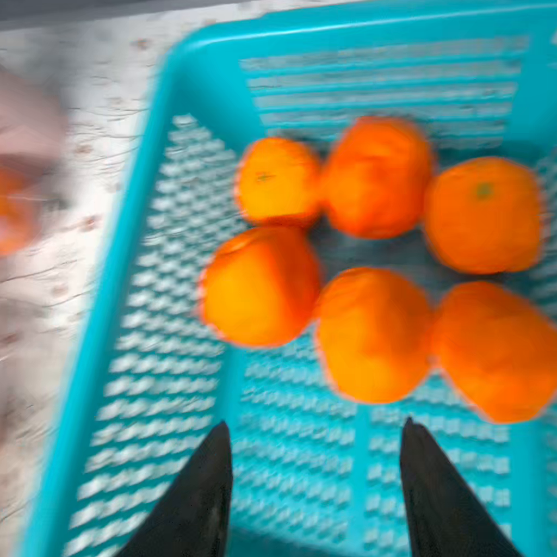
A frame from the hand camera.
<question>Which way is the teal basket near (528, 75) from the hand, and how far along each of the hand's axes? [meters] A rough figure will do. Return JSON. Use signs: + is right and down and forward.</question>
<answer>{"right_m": 0.12, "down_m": -0.07, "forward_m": 0.17}</answer>
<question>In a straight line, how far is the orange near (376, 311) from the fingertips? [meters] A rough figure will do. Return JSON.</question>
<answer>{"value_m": 0.11}</answer>
